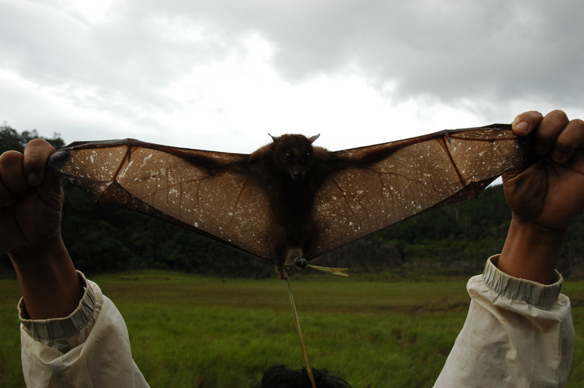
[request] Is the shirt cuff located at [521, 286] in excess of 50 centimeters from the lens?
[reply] no
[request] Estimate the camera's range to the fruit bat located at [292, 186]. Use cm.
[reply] The depth of the fruit bat located at [292, 186] is 45.1 centimeters.
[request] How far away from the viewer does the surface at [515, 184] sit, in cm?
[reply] Relative to the camera, the surface at [515, 184] sits at a depth of 39.7 centimeters.
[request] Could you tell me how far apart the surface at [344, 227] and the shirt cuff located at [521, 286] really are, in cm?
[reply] Straight-line distance, the surface at [344, 227] to the shirt cuff located at [521, 286]: 17.8 centimeters.
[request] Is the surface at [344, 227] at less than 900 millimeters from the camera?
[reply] yes
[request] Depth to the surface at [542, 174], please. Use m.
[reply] From where the picture was taken, the surface at [542, 174] is about 0.396 meters away.
